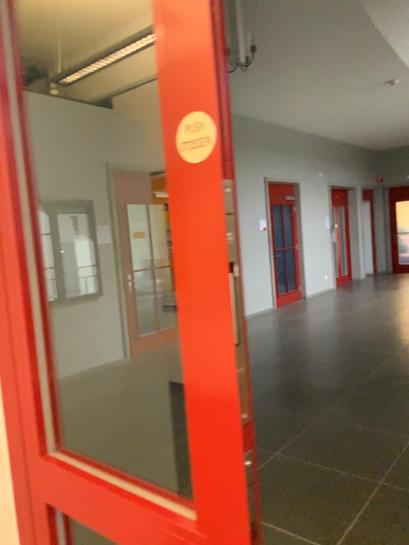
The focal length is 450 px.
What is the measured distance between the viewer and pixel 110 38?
3926 millimetres

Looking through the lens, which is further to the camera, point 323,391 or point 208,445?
point 323,391

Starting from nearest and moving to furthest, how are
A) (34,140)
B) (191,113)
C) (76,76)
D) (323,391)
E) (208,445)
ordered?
(191,113) < (208,445) < (34,140) < (76,76) < (323,391)

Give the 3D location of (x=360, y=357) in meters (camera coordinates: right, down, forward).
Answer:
(1.73, 1.01, 4.99)

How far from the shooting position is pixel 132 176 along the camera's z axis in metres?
1.46

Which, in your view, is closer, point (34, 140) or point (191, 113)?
point (191, 113)

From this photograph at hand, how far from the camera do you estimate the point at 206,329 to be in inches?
22.5

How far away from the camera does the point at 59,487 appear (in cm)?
85

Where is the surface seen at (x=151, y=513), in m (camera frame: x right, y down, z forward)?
(-0.08, 0.37, 0.68)

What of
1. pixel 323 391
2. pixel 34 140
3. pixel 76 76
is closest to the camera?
pixel 34 140

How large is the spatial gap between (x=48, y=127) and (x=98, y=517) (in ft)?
3.08

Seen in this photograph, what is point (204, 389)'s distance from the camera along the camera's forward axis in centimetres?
58

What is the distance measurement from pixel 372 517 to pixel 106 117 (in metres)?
2.29

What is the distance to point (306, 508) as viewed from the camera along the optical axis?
2395mm

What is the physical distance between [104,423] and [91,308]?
1.15 ft

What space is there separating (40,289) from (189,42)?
1.83 ft

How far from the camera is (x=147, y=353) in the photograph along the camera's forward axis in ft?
4.89

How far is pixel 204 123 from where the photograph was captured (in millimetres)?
538

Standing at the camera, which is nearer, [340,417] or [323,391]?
[340,417]

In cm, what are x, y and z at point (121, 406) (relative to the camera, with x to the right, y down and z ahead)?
(-26, 44, 140)

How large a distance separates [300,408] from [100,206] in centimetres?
293

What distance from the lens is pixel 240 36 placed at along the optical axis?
3377 millimetres

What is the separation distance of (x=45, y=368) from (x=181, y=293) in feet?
1.42
